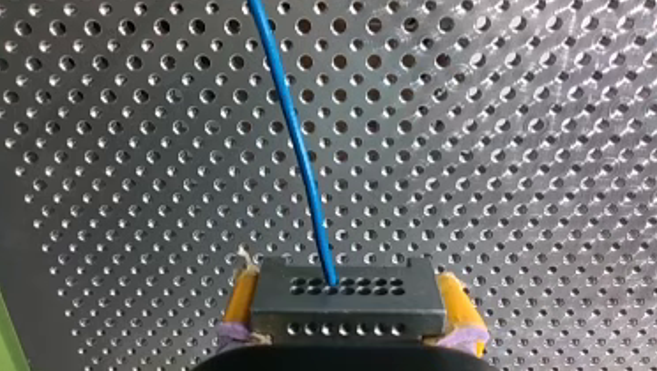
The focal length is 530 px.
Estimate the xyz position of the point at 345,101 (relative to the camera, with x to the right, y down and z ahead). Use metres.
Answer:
(0.010, -0.050, 0.316)

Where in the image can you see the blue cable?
[299,142]

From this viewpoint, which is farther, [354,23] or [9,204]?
[9,204]

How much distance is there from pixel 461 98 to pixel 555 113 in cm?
5.7

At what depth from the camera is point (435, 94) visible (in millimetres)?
317

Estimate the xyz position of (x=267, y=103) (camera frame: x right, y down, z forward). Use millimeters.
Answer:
(-36, -49, 319)

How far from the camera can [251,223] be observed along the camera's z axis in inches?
14.07

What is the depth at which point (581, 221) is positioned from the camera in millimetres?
349

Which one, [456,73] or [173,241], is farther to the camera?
[173,241]

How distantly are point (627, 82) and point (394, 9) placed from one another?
0.463 feet

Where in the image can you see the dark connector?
(345,310)

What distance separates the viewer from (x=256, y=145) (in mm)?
331

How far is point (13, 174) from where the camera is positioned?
1.137ft

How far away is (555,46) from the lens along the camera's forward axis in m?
0.299

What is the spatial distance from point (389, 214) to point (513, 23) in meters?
0.136

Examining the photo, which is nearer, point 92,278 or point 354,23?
point 354,23

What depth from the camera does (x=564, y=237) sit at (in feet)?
1.163

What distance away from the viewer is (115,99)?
0.323 m

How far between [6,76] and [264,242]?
182mm
